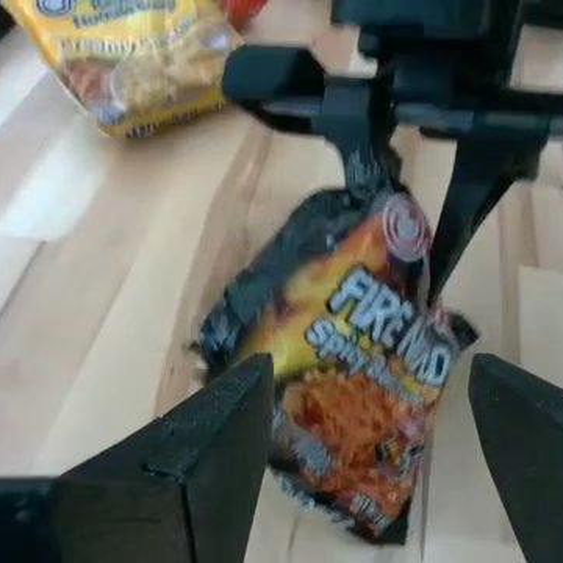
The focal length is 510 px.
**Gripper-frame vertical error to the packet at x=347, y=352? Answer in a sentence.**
It's 0.02 meters down.

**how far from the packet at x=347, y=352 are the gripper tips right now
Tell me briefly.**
Around 0.06 meters to the packet at x=347, y=352.

